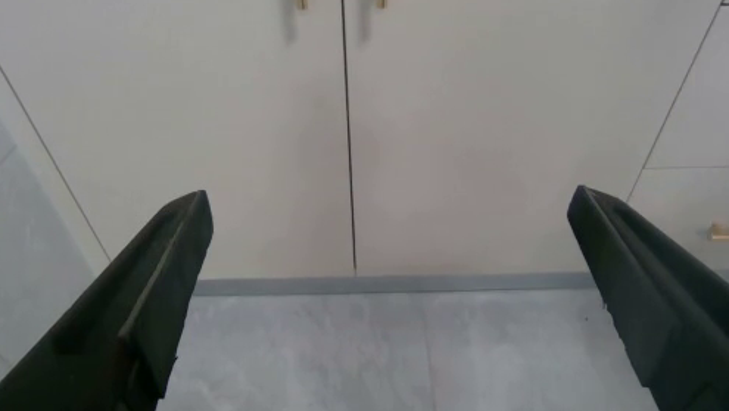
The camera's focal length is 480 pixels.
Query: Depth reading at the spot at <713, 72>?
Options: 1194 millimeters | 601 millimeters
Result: 601 millimeters
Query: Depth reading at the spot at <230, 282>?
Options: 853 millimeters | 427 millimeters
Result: 853 millimeters
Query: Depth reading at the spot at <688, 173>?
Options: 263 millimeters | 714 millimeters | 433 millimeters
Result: 714 millimeters
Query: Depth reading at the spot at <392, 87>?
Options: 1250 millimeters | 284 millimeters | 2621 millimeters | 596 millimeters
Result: 596 millimeters
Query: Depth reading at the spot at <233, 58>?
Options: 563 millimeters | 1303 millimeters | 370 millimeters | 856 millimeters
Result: 563 millimeters
